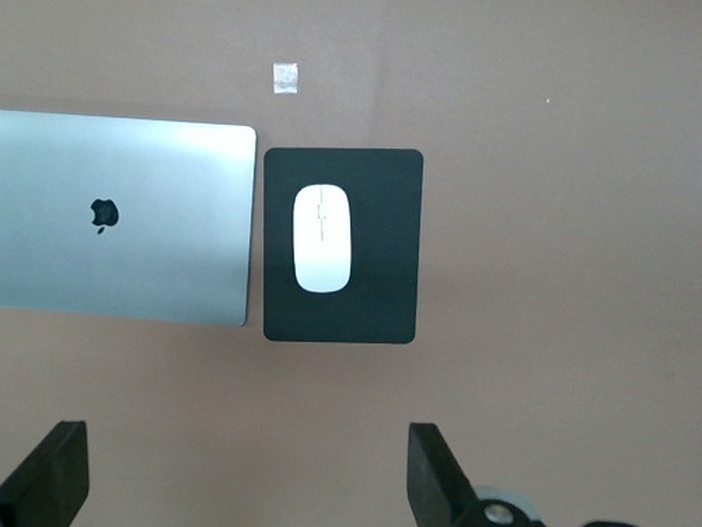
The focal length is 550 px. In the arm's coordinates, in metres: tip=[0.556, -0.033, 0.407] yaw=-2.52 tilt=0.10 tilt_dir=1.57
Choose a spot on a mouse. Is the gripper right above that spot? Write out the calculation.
Mouse: pixel (321, 203)
Spot straight below the gripper: (295, 224)
Offset right in the image ≈ 0.027 m
Offset up in the image ≈ 0.021 m
Image right, in the arm's axes = (cos(yaw), sin(yaw)) = (cos(-2.52), sin(-2.52)) = (-0.813, -0.582)
Image up, in the arm's axes = (-sin(yaw), cos(yaw)) = (0.582, -0.813)
Move = offset right · image right + offset up · image up = 0.027 · (-0.813, -0.582) + 0.021 · (0.582, -0.813) = (-0.010, -0.033) m
New position = tip + move = (0.556, -0.033) + (-0.010, -0.033) = (0.546, -0.066) m
Distance to move = √((-0.010)² + (-0.033)²) = 0.034 m
Lined up (within 0.02 m)? 0.034 ≥ 0.02, so no
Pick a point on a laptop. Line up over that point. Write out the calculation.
Laptop: pixel (108, 216)
Spot straight below the gripper: (295, 224)
Offset right in the image ≈ -0.196 m
Offset up in the image ≈ 0.012 m
Image right, in the arm's axes = (cos(yaw), sin(yaw)) = (cos(-2.52), sin(-2.52)) = (-0.813, -0.582)
Image up, in the arm's axes = (-sin(yaw), cos(yaw)) = (0.582, -0.813)
Move = offset right · image right + offset up · image up = -0.196 · (-0.813, -0.582) + 0.012 · (0.582, -0.813) = (0.166, 0.104) m
New position = tip + move = (0.556, -0.033) + (0.166, 0.104) = (0.722, 0.071) m
Distance to move = √(0.166² + 0.104²) = 0.196 m
Lined up to begin with (within 0.02 m)? 0.196 ≥ 0.02, so no
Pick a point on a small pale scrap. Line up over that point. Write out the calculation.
Small pale scrap: pixel (283, 70)
Spot straight below the gripper: (295, 224)
Offset right in the image ≈ -0.009 m
Offset up in the image ≈ 0.157 m
Image right, in the arm's axes = (cos(yaw), sin(yaw)) = (cos(-2.52), sin(-2.52)) = (-0.813, -0.582)
Image up, in the arm's axes = (-sin(yaw), cos(yaw)) = (0.582, -0.813)
Move = offset right · image right + offset up · image up = -0.009 · (-0.813, -0.582) + 0.157 · (0.582, -0.813) = (0.099, -0.122) m
New position = tip + move = (0.556, -0.033) + (0.099, -0.122) = (0.655, -0.155) m
Distance to move = √(0.099² + (-0.122)²) = 0.157 m
Lined up to begin with (within 0.02 m)? 0.157 ≥ 0.02, so no
